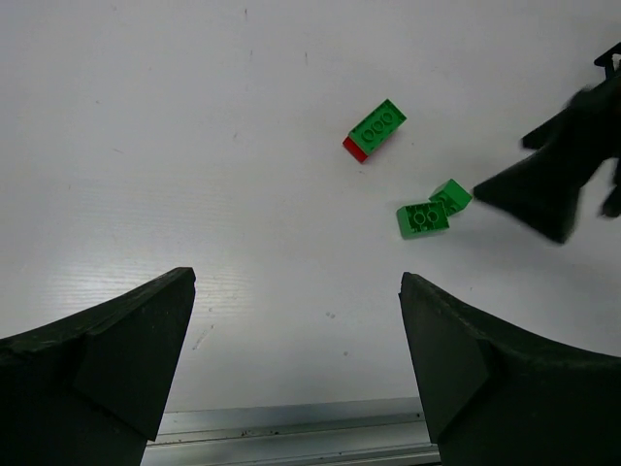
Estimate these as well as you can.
Prompt: Is the green brick at (374, 130) to the right of the gripper? Reply YES or NO.
Response: YES

Prompt: To line up with the green lego at (451, 194), should the gripper slide right or left?
Response: right

